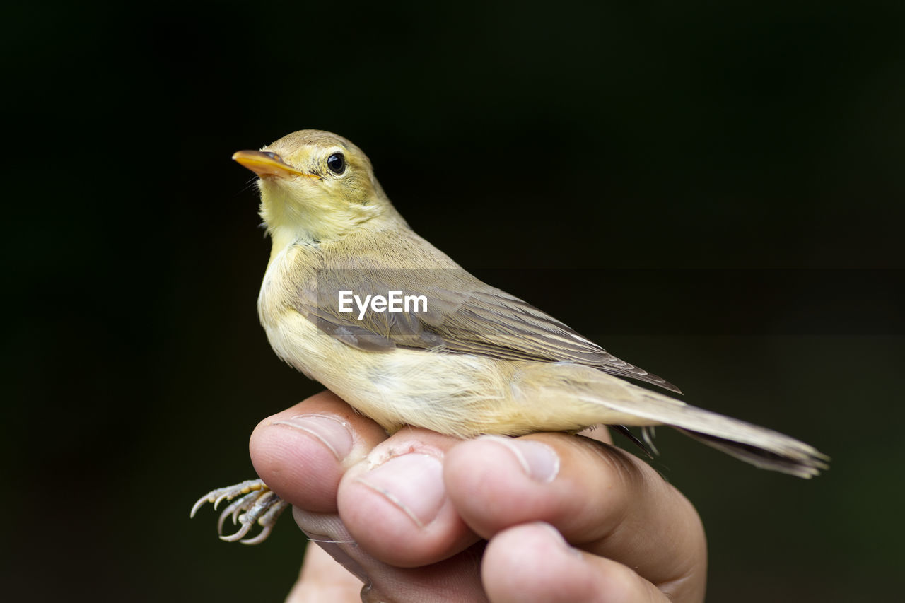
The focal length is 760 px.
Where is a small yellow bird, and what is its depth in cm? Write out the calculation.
Pixel: (432, 329)
Endpoints: (232, 157), (816, 473)
Size in the image = sqrt((816 - 232)^2 + (473 - 157)^2) = 664 px
Physical size: about 12.8 cm
Depth = focal length * physical size / size in the image = 760 * 12.8 / 664 = 14.7 cm
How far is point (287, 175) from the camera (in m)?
0.165
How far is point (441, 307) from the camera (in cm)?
14.8
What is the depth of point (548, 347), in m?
0.142
